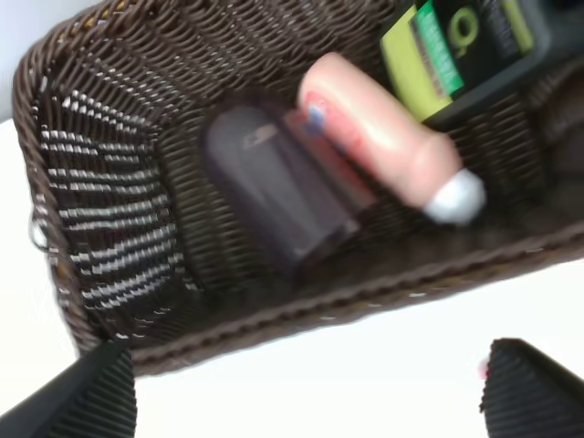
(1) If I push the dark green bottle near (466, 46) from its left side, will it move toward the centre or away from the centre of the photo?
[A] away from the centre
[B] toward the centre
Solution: [A] away from the centre
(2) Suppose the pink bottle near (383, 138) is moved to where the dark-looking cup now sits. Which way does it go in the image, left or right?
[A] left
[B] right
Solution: [A] left
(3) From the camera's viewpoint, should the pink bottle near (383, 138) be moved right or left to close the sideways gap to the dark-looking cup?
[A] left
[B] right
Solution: [A] left
